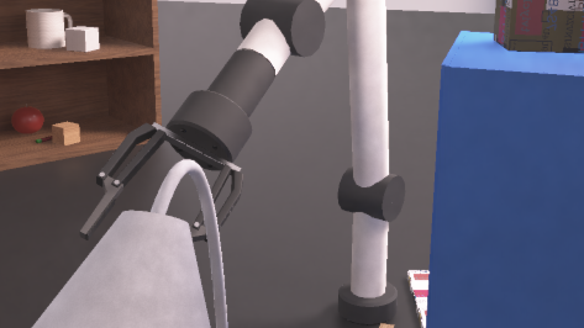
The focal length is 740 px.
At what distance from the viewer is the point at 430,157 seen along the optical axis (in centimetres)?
181.4

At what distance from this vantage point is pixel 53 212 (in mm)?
1475

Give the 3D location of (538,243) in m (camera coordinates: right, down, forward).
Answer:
(0.194, 0.063, 0.568)

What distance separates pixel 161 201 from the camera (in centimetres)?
47.1

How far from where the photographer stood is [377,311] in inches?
41.28

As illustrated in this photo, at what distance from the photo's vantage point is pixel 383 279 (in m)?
1.063

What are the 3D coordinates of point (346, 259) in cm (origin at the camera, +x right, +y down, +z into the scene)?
(9.3, 16.2, 126.3)

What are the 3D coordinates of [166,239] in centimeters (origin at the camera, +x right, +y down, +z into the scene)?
(-7.2, 4.4, 44.4)

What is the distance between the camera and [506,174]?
559 mm

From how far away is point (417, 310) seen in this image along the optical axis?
3.538ft

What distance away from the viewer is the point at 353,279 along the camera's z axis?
1.067 metres

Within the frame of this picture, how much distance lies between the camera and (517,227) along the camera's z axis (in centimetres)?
56.9
